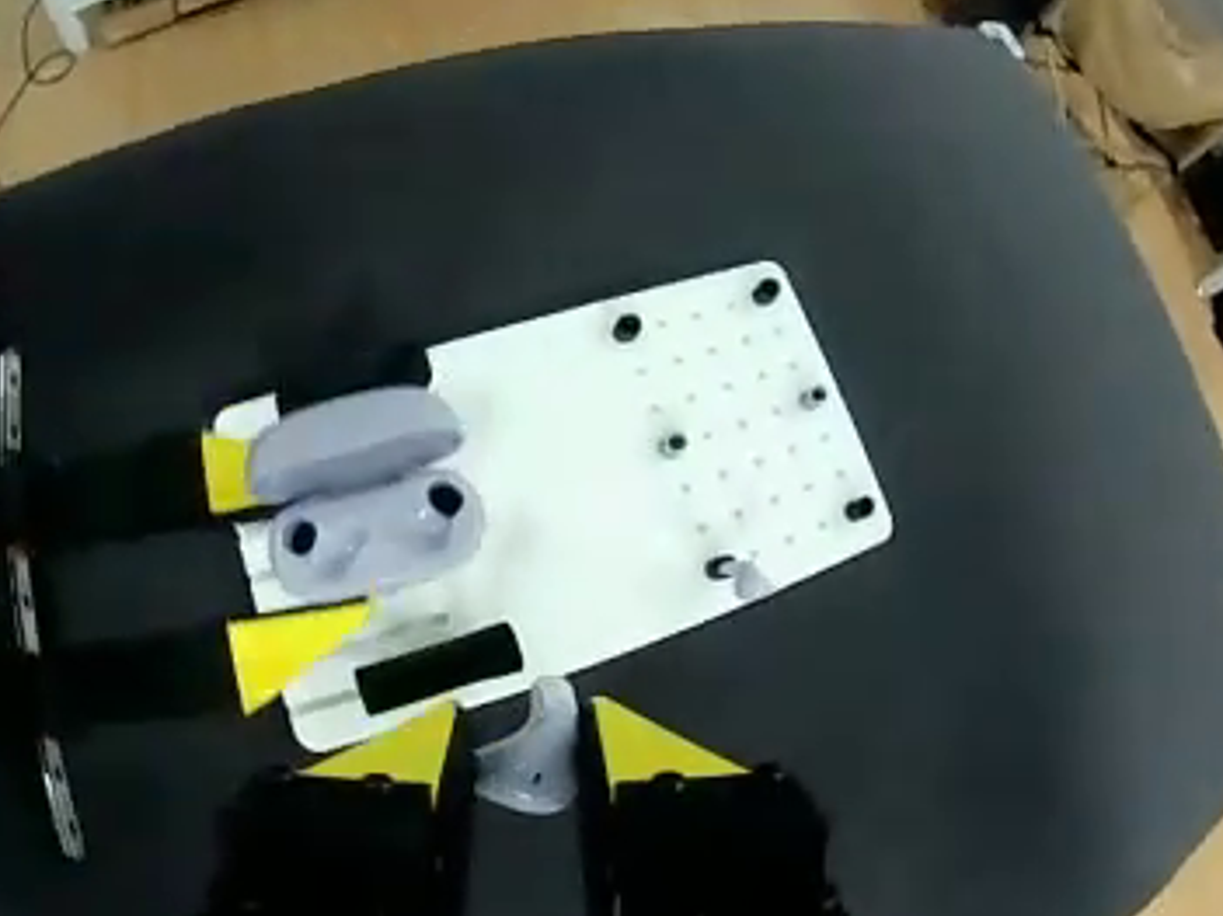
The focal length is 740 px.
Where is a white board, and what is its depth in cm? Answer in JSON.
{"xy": [604, 527], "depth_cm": 32.5}
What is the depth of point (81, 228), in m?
0.344
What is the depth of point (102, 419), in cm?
31.6
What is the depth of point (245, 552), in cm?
30.2
